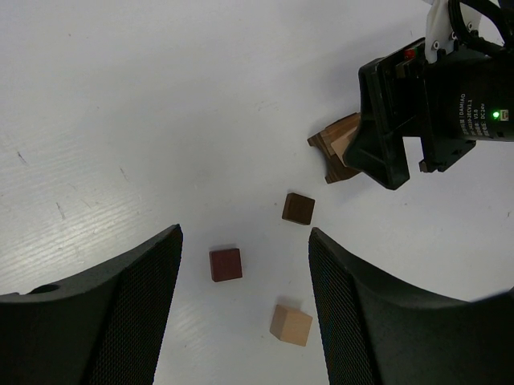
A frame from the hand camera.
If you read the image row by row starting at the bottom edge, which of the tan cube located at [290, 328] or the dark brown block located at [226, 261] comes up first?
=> The tan cube
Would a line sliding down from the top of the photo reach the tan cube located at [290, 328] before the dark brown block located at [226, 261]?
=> No
